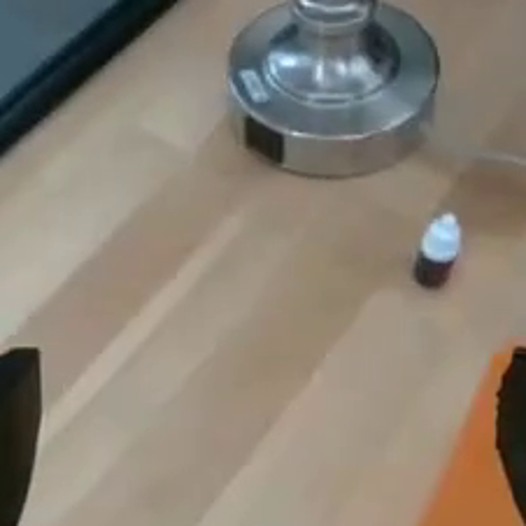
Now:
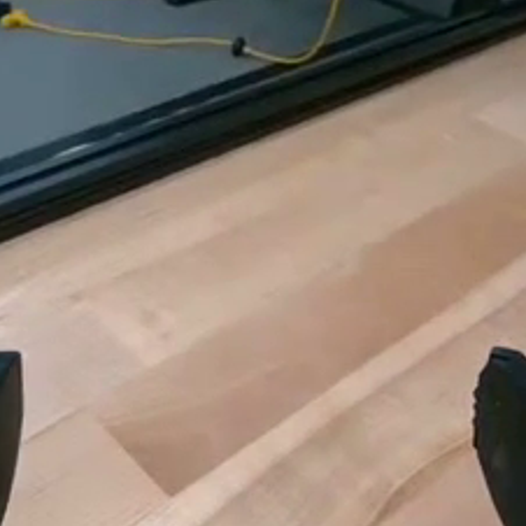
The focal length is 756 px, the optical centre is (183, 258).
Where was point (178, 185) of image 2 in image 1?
out of view
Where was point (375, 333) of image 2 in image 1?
hidden
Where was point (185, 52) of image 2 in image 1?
out of view
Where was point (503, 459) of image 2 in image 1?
on the gripper
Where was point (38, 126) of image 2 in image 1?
out of view
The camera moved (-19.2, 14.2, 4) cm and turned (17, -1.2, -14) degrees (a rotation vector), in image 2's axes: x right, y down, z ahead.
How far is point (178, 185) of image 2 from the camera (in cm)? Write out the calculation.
Match in image 1: out of view, so can't triangulate
Estimated depth ~ 38.5 cm
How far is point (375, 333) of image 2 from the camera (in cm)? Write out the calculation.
Match in image 1: hidden, so can't triangulate
Estimated depth ~ 30.9 cm
